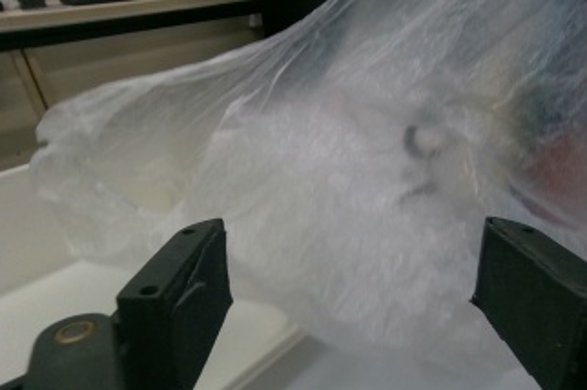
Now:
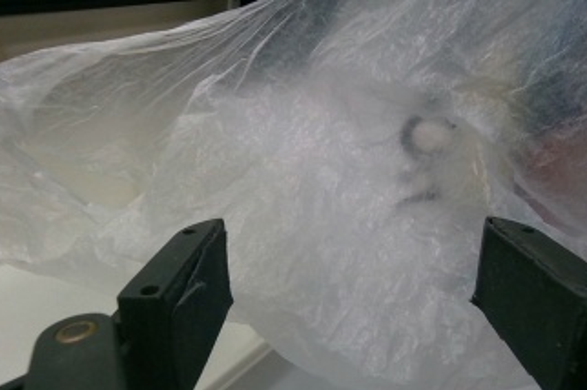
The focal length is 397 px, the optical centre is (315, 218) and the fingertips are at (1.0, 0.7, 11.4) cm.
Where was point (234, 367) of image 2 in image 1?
[267, 354]
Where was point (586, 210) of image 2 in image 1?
[574, 205]
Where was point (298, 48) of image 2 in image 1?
[313, 71]
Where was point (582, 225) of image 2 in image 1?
[573, 218]
